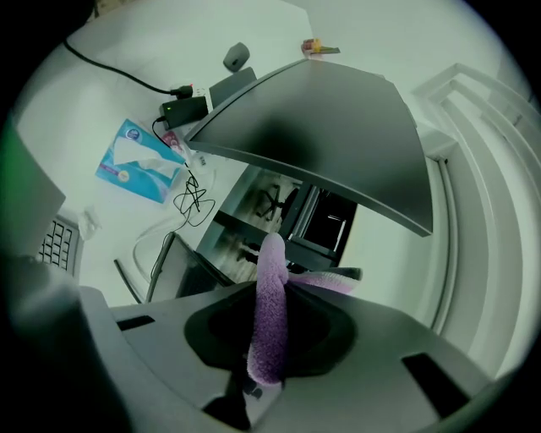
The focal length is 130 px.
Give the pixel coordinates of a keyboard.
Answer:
[57, 242]

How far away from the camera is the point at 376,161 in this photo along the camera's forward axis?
0.392 feet

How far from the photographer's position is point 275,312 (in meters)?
0.08

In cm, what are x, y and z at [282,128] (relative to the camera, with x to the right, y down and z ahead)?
(1.2, -11.3, 14.3)

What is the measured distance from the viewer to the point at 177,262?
178mm

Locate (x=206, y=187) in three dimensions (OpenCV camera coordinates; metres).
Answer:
(-0.190, -0.089, 0.336)

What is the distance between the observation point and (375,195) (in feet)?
0.35

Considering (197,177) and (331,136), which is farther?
(197,177)

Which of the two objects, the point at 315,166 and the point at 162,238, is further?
the point at 162,238

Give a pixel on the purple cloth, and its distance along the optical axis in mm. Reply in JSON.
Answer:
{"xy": [272, 288], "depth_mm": 92}

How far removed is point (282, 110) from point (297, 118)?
3.0 cm

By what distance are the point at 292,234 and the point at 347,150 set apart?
54.4 cm

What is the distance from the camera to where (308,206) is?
27.51 inches

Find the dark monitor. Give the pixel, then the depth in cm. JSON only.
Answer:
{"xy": [338, 127], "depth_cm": 14.1}

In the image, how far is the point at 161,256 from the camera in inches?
7.35

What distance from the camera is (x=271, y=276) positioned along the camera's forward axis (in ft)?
0.32

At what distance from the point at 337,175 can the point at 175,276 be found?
0.27m

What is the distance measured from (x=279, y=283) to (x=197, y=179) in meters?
0.33

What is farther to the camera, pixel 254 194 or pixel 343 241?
pixel 254 194

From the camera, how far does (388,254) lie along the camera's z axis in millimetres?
432

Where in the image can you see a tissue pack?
[135, 161]
